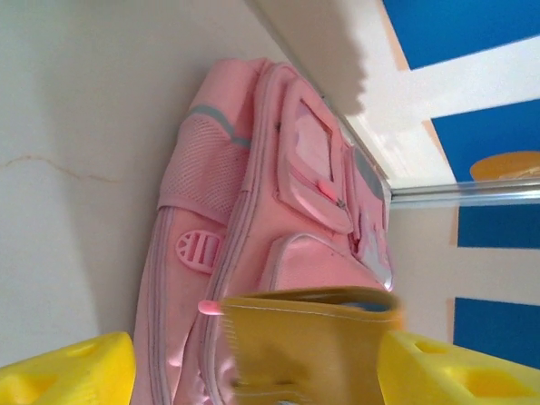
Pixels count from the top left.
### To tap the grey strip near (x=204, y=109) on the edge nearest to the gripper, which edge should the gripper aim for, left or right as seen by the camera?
right

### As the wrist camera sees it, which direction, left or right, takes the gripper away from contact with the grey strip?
right

